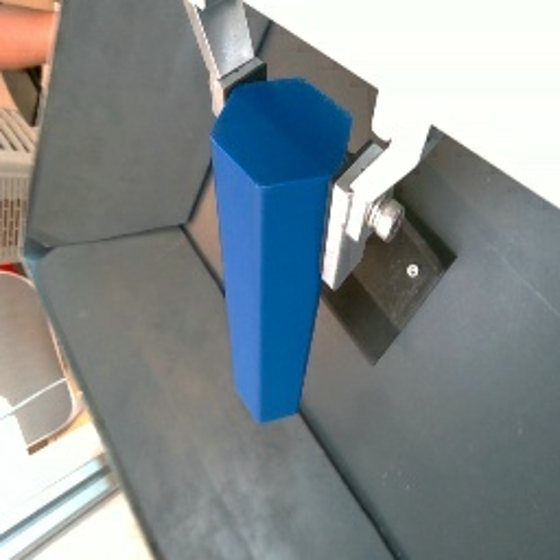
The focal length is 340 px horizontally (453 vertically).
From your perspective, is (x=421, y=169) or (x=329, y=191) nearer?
(x=329, y=191)

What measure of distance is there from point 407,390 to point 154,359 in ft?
1.034

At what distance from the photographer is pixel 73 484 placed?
1.406 feet

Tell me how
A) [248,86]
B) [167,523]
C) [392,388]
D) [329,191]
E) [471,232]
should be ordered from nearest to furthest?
1. [329,191]
2. [248,86]
3. [471,232]
4. [392,388]
5. [167,523]

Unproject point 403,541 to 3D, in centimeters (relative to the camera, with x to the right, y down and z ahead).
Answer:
(14.4, 21.8, 37.6)

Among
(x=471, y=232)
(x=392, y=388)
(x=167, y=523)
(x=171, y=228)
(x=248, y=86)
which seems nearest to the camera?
(x=248, y=86)

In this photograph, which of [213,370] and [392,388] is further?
[213,370]

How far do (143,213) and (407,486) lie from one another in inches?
17.13

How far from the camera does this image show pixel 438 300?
1.085 feet

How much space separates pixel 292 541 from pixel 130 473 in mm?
202

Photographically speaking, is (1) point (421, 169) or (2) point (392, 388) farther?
(2) point (392, 388)

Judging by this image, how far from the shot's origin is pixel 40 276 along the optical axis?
1.646 ft

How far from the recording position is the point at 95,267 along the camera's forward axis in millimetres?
502

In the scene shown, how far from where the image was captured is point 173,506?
39.8cm

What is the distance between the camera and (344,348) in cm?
39.3

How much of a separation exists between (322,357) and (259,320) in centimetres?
27.9

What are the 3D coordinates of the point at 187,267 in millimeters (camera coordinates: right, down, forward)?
(-126, -13, 496)

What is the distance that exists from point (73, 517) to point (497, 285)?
1.693 feet

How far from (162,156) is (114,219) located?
111 millimetres

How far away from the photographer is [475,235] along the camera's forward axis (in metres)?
0.308

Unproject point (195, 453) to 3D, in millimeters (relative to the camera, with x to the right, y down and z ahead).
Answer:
(-95, 159, 414)

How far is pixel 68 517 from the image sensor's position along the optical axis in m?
0.415

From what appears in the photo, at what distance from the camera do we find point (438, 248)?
307 mm
